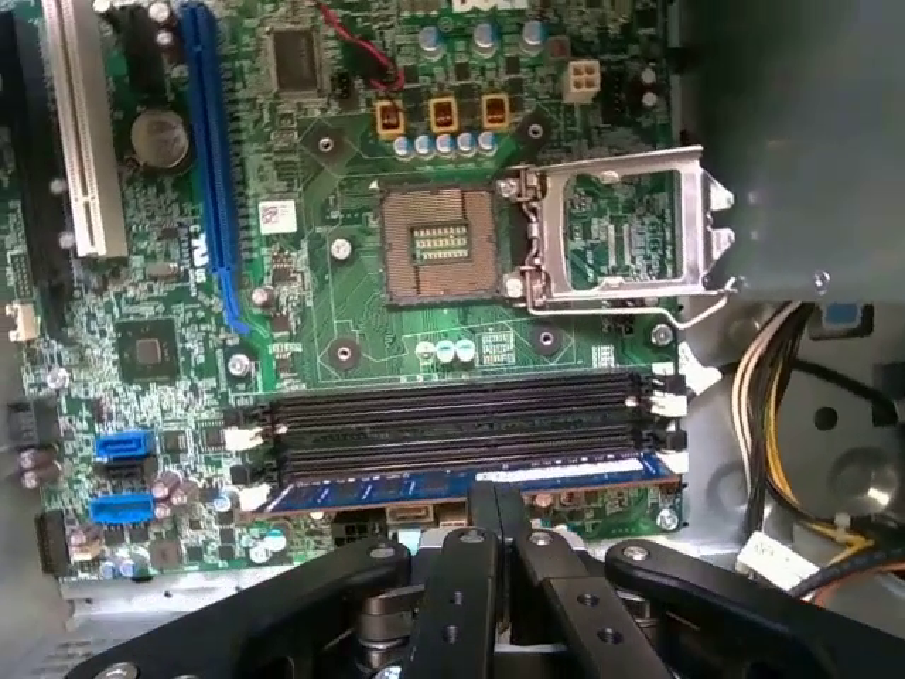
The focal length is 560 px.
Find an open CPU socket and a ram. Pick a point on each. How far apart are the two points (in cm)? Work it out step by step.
Open CPU socket: at (440, 244), depth ≈ 20.1 cm
Ram: at (368, 494), depth ≈ 18.7 cm
Gap across the image ≈ 8.9 cm
Depth gap = 20.1 − 18.7 = 1.4 cm
Total distance = √(gap across the image² + depth gap²) = √(8.9² + 1.4²) = 9.0 cm
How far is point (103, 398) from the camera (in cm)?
20.5
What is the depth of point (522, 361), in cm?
20.7
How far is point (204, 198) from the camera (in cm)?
19.0
